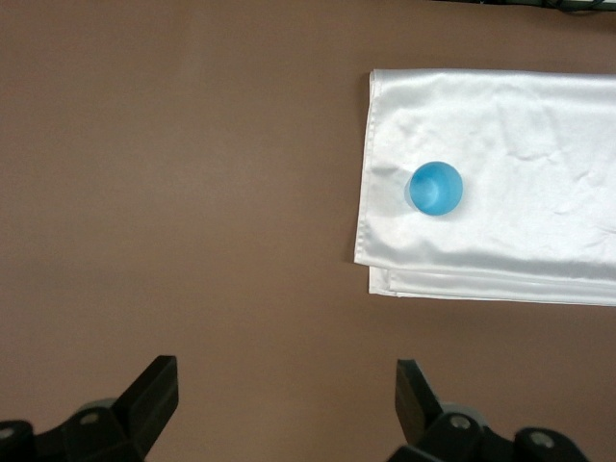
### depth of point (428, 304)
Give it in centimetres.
61.0

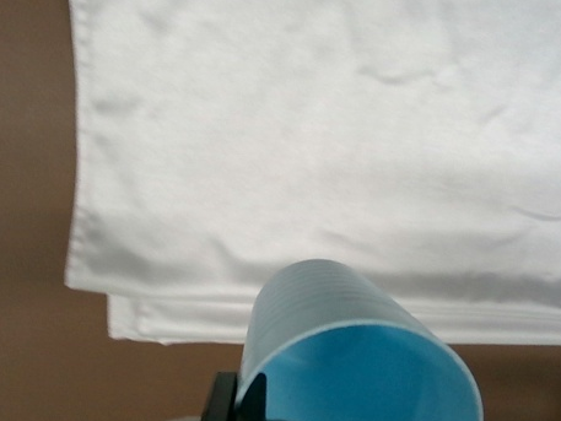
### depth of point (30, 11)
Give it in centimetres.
37.6

